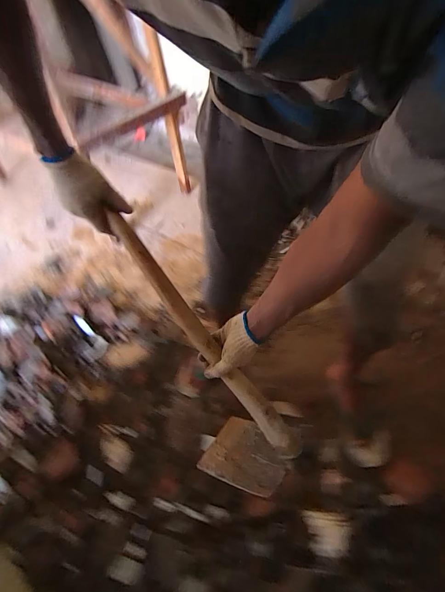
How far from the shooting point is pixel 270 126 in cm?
49.5

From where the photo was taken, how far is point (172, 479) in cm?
91.3

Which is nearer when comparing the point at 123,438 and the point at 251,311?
the point at 251,311

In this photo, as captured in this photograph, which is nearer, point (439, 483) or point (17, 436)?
point (439, 483)

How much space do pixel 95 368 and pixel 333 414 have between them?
2.771ft

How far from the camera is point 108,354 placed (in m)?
1.222

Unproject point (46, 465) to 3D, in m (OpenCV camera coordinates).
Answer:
(-0.522, 0.504, 0.947)

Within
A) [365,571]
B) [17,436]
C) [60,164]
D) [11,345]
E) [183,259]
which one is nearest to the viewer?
[60,164]

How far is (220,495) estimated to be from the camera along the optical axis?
0.897m

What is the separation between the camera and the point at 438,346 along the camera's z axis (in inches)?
45.42

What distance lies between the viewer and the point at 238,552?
0.798 metres

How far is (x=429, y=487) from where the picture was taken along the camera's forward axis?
2.833 feet

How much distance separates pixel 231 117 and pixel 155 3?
0.307 m

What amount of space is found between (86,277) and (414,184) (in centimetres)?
150.7

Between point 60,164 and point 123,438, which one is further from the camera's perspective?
point 123,438

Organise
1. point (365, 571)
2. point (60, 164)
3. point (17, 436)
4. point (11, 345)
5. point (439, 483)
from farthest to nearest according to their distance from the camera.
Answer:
point (11, 345)
point (17, 436)
point (439, 483)
point (365, 571)
point (60, 164)

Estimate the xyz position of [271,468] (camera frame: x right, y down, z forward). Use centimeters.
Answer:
(10.7, 37.3, 69.1)

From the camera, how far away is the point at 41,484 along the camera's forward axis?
0.906 meters

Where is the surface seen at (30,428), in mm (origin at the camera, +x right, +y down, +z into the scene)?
(-606, 419, 1008)

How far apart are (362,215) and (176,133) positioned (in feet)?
5.160

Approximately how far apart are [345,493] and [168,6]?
105.1cm

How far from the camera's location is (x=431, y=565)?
749mm

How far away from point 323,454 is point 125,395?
2.212 feet
